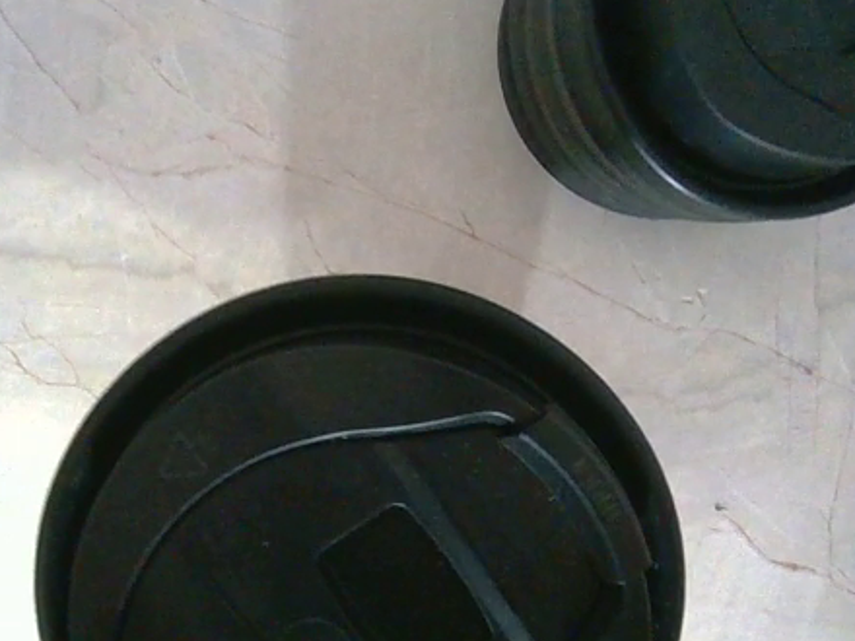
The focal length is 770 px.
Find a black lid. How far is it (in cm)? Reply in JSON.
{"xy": [360, 568], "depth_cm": 9.4}
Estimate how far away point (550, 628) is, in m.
0.094
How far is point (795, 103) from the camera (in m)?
0.130
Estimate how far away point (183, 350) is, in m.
0.101
